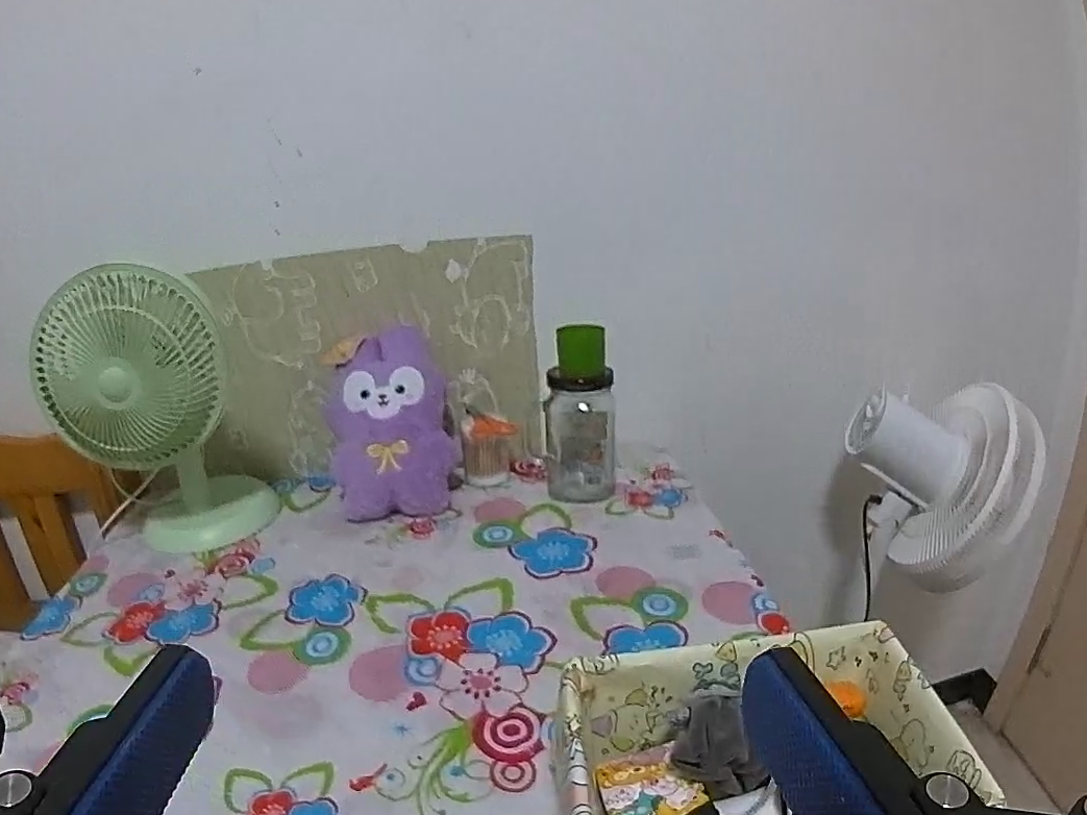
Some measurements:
**A hand reaching in from which edge of the photo is less likely to knock the green desk fan at (125, 345), right or left?**
right

**Moving straight at a fixed speed, which of the green desk fan at (125, 345) or the grey soft toy at (710, 749) would take the camera fewer seconds to touch?**
the grey soft toy

**Does nudging the white floor fan at (959, 467) toward the left edge of the picture mean closing in on the green desk fan at (125, 345) sideways?**
yes

**If I want a cropped picture showing the grey soft toy at (710, 749) without the white floor fan at (959, 467), should I cut from the left or right side?**
right

